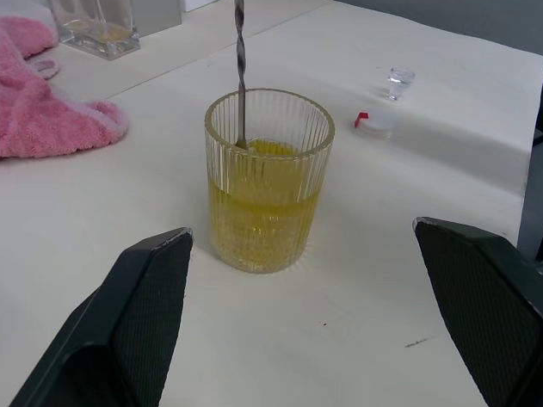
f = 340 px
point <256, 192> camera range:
0.18 metres
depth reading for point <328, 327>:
0.20 metres
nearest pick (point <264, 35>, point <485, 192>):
point <485, 192>
